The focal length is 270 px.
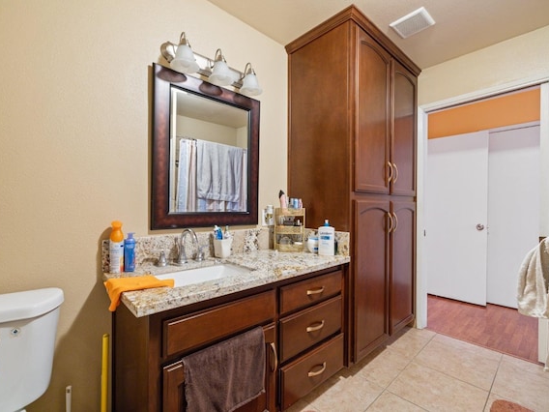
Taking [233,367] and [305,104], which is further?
[305,104]

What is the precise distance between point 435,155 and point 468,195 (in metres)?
0.61

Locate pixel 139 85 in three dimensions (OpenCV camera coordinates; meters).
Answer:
(-0.70, -0.62, 1.38)

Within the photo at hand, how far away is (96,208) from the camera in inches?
49.9

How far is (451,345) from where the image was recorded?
2162 mm

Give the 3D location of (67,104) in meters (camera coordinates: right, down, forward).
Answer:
(-0.93, -0.45, 1.19)

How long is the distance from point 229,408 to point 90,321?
762 mm

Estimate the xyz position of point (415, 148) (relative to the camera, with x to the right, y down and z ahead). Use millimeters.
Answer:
(1263, -517, 2401)

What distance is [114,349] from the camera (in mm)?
1265

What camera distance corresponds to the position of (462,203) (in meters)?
3.10

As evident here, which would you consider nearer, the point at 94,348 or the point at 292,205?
the point at 94,348

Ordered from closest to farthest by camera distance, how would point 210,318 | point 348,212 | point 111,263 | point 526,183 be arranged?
point 210,318, point 111,263, point 348,212, point 526,183

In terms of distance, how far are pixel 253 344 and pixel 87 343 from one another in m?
0.80

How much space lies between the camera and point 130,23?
1.36 m

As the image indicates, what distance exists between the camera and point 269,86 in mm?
1963

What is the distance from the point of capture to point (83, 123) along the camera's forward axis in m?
1.23

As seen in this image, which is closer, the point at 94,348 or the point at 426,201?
the point at 94,348

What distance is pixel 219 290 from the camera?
40.8 inches

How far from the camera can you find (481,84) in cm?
214

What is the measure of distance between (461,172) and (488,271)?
1.17 metres

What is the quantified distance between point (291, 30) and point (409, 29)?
82 centimetres

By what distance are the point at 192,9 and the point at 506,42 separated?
2.29 metres

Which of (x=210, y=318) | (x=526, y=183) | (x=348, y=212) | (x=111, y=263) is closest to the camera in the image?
(x=210, y=318)
